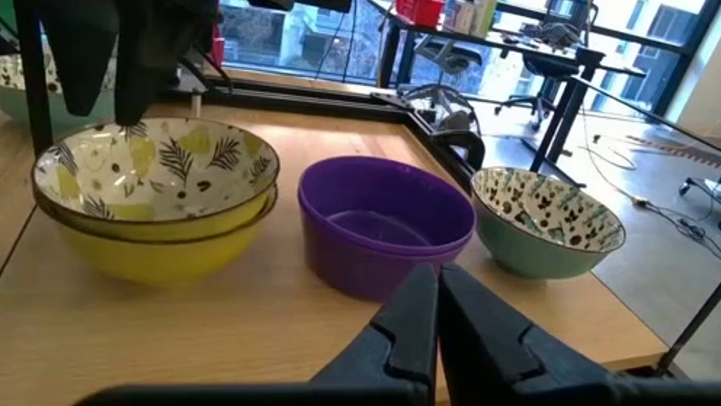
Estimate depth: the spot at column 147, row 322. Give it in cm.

Its depth is about 25.1 cm.

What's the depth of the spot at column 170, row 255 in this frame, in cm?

Approximately 23.0 cm.

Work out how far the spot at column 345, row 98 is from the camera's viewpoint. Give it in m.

0.761 m from the camera.

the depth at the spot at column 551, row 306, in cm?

Somewhere near 32.4 cm.

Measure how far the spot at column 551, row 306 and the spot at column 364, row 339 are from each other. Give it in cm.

My estimate is 29.4 cm.

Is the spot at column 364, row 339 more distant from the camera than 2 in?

yes

